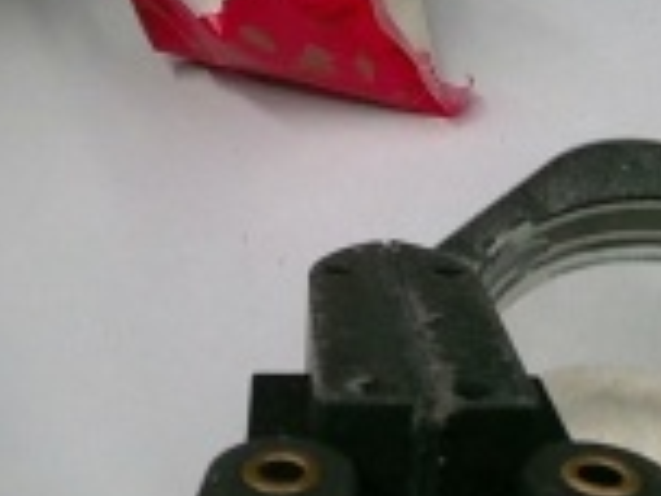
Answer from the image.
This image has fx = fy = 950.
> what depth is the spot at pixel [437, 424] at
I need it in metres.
0.08m.
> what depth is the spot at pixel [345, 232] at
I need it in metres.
0.28m.
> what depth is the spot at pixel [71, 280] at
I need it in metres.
0.28m.
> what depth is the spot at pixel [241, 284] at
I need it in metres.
0.27m.
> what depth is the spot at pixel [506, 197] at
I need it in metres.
0.16m.
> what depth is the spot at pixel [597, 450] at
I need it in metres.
0.08m.
